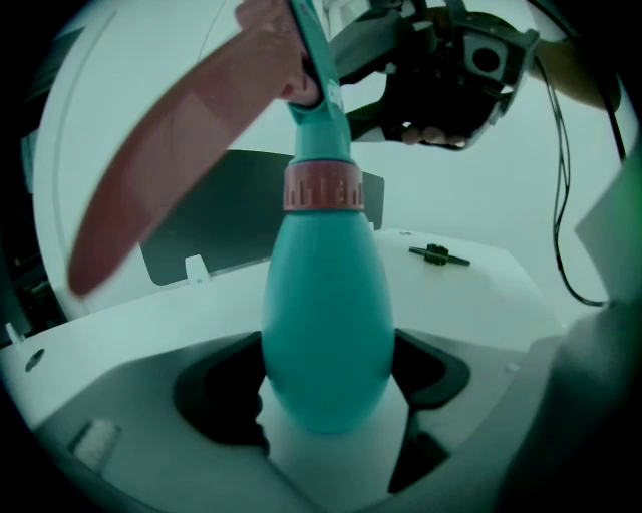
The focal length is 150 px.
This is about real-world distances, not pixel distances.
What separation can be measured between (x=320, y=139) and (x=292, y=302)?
3.39 inches

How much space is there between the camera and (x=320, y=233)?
69mm

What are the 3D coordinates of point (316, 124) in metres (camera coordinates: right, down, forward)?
(-0.004, -0.074, 0.070)

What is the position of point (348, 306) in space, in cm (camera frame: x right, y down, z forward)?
(1.2, 2.3, 6.6)

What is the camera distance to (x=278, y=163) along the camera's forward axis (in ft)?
0.99

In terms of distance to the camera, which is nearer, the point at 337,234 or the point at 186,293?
the point at 337,234

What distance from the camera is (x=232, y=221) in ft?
0.90

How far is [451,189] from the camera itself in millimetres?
546

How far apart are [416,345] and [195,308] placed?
276 mm

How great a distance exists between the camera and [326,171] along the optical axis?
0.228ft

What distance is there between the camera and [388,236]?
59.1 cm

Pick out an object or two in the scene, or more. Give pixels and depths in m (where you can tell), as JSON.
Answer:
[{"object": "pink collar", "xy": [323, 187], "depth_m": 0.071}, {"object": "blurred pink trigger", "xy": [171, 149]}, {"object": "teal spray bottle", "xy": [325, 321], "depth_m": 0.065}]

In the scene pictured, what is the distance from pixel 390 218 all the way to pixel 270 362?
2.822 ft

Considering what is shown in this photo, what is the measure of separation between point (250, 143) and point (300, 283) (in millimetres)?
630

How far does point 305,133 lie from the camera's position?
73 mm

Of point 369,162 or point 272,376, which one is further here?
point 369,162

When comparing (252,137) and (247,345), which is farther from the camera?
(252,137)

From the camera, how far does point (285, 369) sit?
0.233 ft
